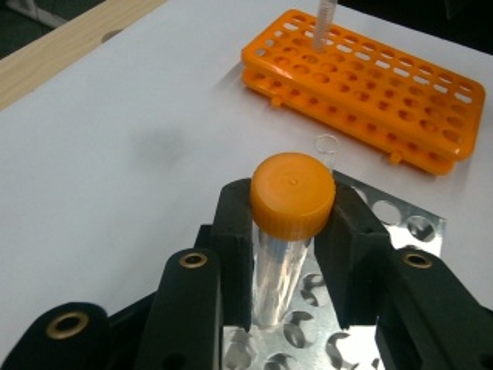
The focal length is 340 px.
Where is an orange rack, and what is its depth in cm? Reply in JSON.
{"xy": [389, 97], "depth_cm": 34.2}
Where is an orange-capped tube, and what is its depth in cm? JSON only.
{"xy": [293, 187], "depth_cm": 8.7}
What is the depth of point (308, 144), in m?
0.347
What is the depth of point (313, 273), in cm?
18.9
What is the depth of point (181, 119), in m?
0.349
